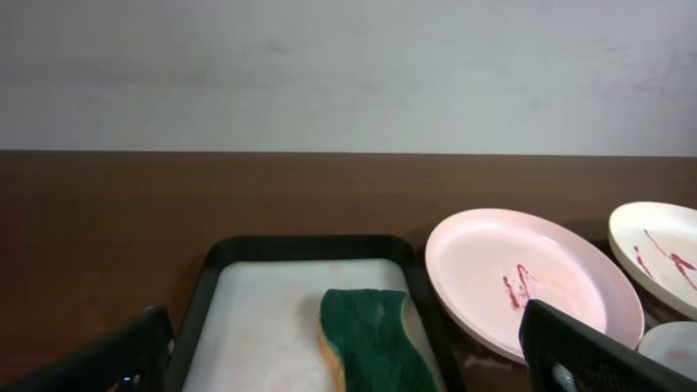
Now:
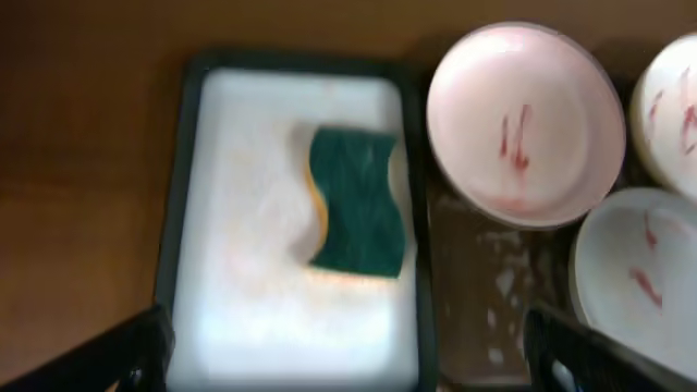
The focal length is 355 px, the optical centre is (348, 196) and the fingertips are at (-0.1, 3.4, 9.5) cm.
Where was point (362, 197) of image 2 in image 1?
[379, 349]
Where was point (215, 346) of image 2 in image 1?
out of view
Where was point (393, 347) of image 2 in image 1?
out of view
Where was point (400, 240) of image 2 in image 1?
[430, 389]
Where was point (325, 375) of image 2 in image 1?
out of view
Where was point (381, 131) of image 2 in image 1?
[388, 289]
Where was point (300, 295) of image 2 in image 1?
out of view
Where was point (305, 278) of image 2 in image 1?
out of view
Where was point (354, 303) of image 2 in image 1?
out of view
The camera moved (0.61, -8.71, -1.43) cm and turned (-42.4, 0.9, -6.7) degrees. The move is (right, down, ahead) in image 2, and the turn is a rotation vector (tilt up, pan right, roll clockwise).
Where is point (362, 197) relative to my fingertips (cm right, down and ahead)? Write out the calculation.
Match in image 1: (379, 349)
Lens distortion: small
Without the rotation = (379, 349) rotated by (42.4, -0.9, 6.7) degrees = (371, 76)
Shift in y = 76 - 197 = -121 px
Pixels from centre = 76 - 196 = -120 px
Depth = (focal length · move down - pixels from centre · move ahead) / shift = (355 · (-8.71) - (-120) · (-1.43)) / (-121) = (-3092.05 - 171.6) / (-121) = -3263.65 / (-121) = 27.0 cm
Right of the camera = (x - centre x) · depth / focal length = (362 - 348) · 27.0 / 355 = 1.1 cm
Down from the camera = (y - centre y) · depth / focal length = (197 - 196) · 27.0 / 355 = 0.1 cm
From the fingertips = (right, down, depth) - fingertips = (1.1, 0.1, 27.0) - (-0.1, 3.4, 9.5) = (1.2, -3.3, 17.5) cm
Would the fingertips close on that exact spot? no
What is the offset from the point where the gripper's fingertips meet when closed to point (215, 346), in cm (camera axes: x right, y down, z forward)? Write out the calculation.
Match in image 1: out of view, so can't triangulate
Depth ≈ 24.8 cm
Right of the camera ≈ -9.4 cm
Down from the camera ≈ 10.6 cm
From the fingertips = (right, down, depth) - fingertips = (-9.4, 10.6, 24.8) - (-0.1, 3.4, 9.5) = (-9.3, 7.2, 15.3) cm
Would the fingertips close on that exact spot? no
